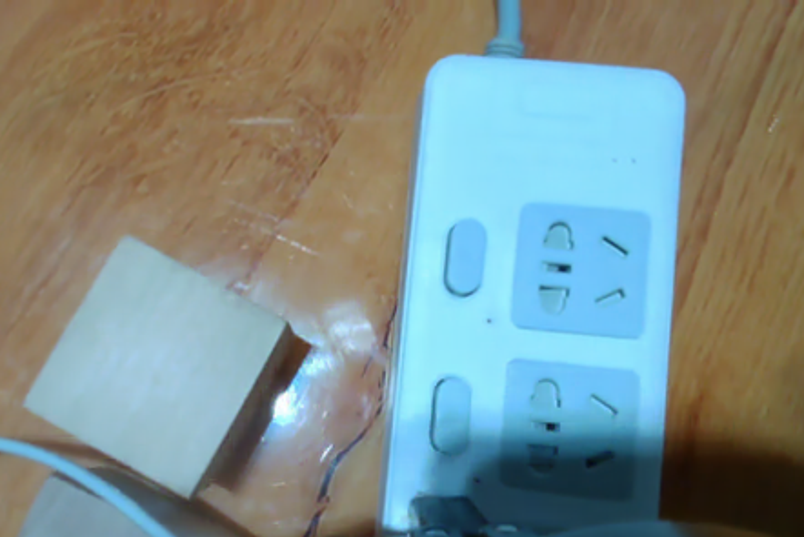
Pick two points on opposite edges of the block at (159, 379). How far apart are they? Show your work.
Actual span ≈ 4.9 cm
Edges: (116, 457), (214, 283)
Span in the image = sqrt((214 - 116)^2 + (457 - 283)^2) = 200 px
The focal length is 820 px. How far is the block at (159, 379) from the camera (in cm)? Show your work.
Distance from the camera = focal length * actual span / span in the image = 820 * 4.9 / 200 = 20.1 cm
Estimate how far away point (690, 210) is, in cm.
25.2
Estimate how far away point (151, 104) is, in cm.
26.3
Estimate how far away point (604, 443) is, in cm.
19.5
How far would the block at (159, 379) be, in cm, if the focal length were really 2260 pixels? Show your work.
Distance from the camera = focal length * actual span / span in the image = 2260 * 4.9 / 200 = 55.4 cm
